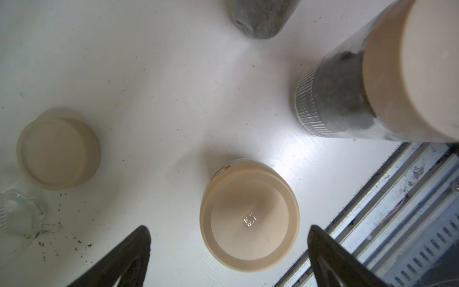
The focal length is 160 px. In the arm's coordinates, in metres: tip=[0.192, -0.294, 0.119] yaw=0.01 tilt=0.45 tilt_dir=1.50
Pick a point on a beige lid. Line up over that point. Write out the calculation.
Beige lid: at (249, 206)
Spot straight below the gripper: (227, 212)
Offset right in the picture: about 0.016 m
Offset up in the picture: about 0.004 m
Picture right, in the arm's axes = (cos(yaw), sin(yaw)) = (cos(0.01), sin(0.01)) = (1.000, 0.010)
Picture up, in the arm's axes = (-sin(yaw), cos(yaw)) = (-0.010, 1.000)
Move = offset right * picture right + offset up * picture up = 0.016 * (1.000, 0.010) + 0.004 * (-0.010, 1.000) = (0.016, 0.004) m
New position = tip + move = (0.192, -0.294) + (0.016, 0.004) = (0.208, -0.290) m
Length of the move = sqrt(0.016^2 + 0.004^2) = 0.016 m
Already lined up (within 0.02 m)? 0.016 < 0.02, so yes
